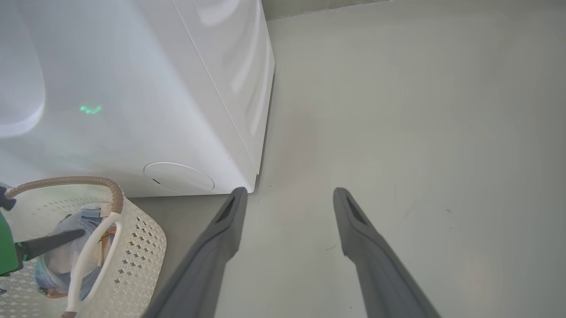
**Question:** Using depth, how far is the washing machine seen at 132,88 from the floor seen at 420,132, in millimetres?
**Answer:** 443 millimetres

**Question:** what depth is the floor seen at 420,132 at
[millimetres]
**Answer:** 398 millimetres

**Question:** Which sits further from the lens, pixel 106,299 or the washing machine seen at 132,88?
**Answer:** Pixel 106,299

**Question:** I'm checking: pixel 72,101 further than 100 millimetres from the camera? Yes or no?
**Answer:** Yes

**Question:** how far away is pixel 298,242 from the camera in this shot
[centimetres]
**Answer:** 32.9 centimetres

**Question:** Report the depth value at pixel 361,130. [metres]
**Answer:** 0.429 metres

